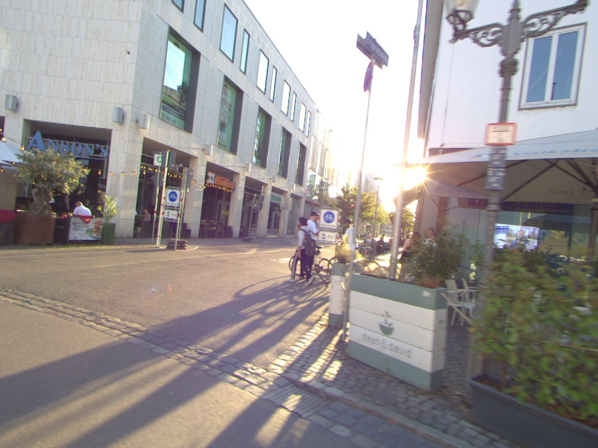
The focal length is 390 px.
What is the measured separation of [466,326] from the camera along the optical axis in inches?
276

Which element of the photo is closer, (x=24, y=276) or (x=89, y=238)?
(x=24, y=276)

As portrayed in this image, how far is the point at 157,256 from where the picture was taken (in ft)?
39.2

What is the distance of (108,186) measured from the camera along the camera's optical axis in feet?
51.1

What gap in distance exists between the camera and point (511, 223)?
185ft

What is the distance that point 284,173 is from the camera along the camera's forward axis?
116 feet

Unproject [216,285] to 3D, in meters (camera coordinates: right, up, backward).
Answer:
(-1.79, -1.29, -8.31)

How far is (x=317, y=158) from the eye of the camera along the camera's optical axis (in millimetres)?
58722

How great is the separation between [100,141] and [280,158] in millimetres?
18291

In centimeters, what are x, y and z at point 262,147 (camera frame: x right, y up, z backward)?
(-283, 573, -3013)

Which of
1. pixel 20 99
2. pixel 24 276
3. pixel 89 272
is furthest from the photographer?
pixel 20 99

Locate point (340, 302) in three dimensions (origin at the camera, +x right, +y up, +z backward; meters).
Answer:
(0.67, -1.21, -6.16)

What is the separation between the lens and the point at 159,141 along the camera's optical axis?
57.1ft

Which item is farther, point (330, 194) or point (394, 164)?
point (330, 194)

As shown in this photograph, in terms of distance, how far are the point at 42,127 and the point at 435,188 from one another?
54.9 feet

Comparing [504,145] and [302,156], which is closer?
[504,145]

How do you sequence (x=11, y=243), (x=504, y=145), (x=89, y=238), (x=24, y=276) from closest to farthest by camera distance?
1. (x=504, y=145)
2. (x=24, y=276)
3. (x=11, y=243)
4. (x=89, y=238)

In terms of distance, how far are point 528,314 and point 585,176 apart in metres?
4.00

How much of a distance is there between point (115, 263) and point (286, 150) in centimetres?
2702

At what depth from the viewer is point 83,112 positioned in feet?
51.5

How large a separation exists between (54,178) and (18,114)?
7221 mm

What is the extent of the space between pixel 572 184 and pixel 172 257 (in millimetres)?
10400

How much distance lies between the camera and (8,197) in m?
15.7
